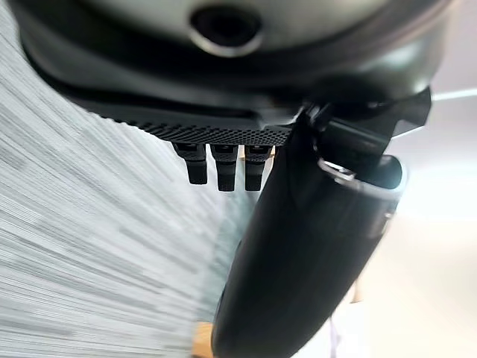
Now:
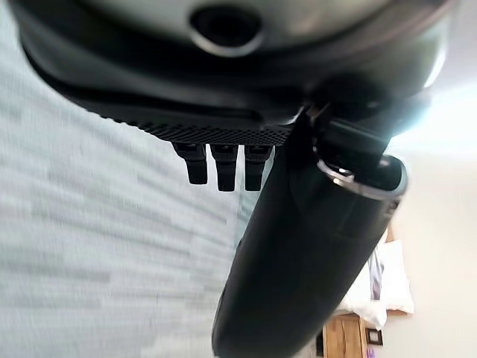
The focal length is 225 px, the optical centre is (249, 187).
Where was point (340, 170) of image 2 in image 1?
on the gripper
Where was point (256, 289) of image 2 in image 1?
on the gripper
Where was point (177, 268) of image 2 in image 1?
[120, 321]
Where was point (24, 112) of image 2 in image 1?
[10, 157]
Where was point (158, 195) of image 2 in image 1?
[119, 243]
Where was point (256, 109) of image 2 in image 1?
on the gripper
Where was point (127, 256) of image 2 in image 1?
[72, 306]
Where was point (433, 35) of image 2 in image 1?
on the gripper
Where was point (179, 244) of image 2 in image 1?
[128, 295]
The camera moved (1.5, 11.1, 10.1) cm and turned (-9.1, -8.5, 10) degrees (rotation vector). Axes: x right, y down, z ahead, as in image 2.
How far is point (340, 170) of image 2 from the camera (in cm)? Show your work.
Match in image 1: it moves with the camera, so can't triangulate
Depth by eye ~ 6.4 cm
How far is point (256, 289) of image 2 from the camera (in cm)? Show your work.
Match in image 1: it moves with the camera, so can't triangulate
Depth by eye ~ 7.9 cm
